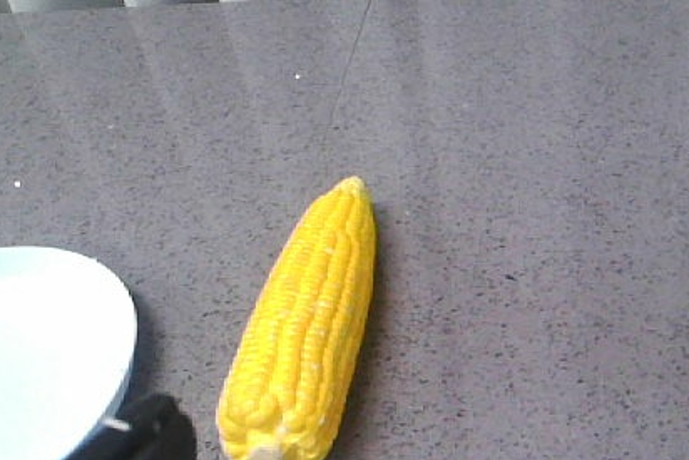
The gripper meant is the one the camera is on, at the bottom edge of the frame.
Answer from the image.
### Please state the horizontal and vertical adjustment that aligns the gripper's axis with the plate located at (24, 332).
Left by 8 inches / down by 5 inches.

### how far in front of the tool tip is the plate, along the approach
11 inches.

